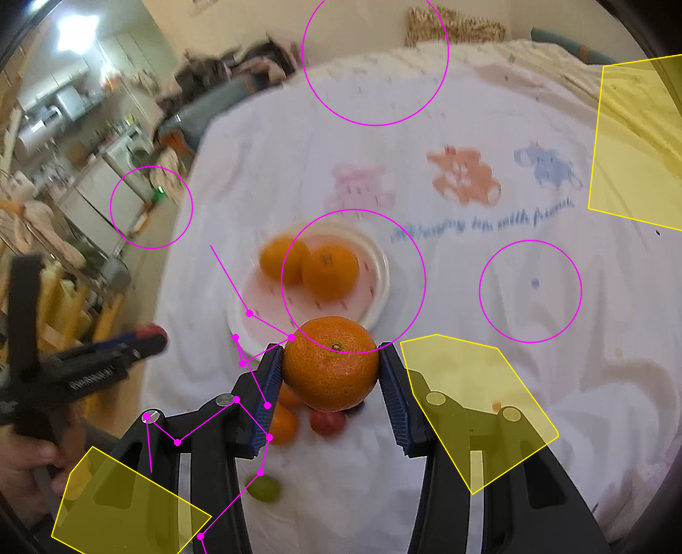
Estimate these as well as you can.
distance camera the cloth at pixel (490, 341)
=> The cloth at pixel (490, 341) sits about 21.0cm away.
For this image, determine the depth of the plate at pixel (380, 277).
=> 27.9cm from the camera.
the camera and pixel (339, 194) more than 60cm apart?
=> no
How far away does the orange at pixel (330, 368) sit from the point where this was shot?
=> 10.5cm from the camera.
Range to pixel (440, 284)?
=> The camera is 25.7cm from pixel (440, 284).
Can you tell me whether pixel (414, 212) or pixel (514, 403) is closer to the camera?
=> I'd say pixel (514, 403).
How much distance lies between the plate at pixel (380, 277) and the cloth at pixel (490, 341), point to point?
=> Straight line: 13.5cm.
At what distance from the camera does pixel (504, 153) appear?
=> About 32.2cm from the camera.
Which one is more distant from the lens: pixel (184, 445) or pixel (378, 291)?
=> I'd go with pixel (378, 291).
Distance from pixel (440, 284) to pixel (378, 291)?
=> Looks like 6.6cm.
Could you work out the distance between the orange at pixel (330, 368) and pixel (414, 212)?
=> 27.4cm
